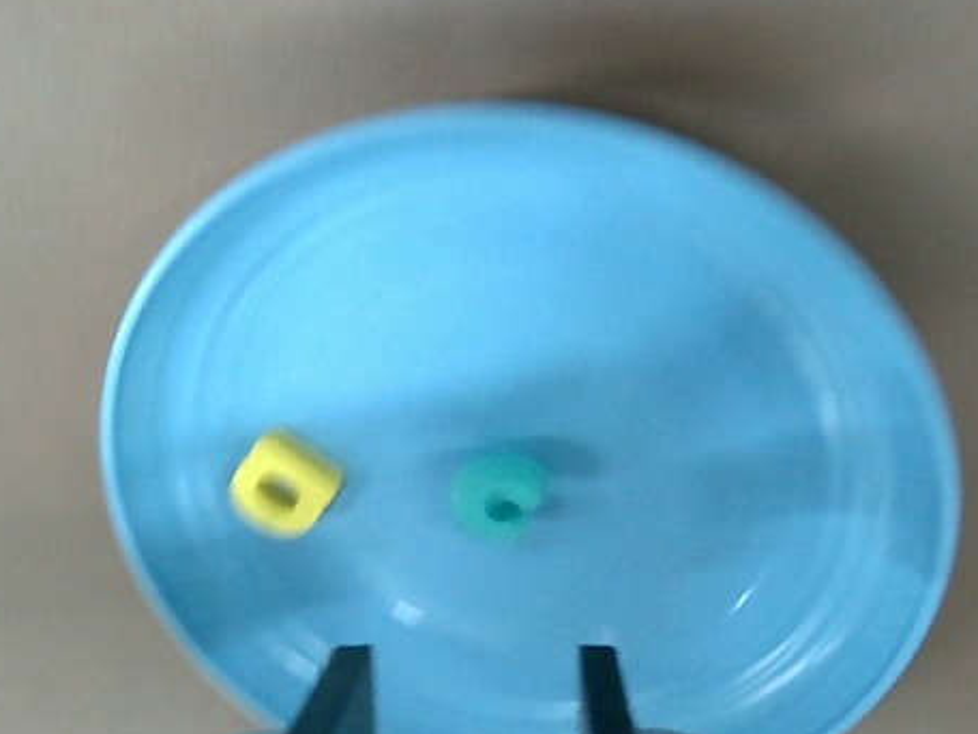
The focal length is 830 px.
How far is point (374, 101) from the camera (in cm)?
17.6
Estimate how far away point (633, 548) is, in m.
0.214
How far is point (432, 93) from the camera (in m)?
0.174
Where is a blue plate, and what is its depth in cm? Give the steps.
Pixel: (449, 292)
Edge pixels: (121, 539), (932, 373)
Apparent size = √((932 - 121)² + (539 - 373)²) = 828 px
Actual size ≈ 19.1 cm
Distance = focal length × actual size / apparent size = 830 × 19.1 / 828 = 19.1 cm
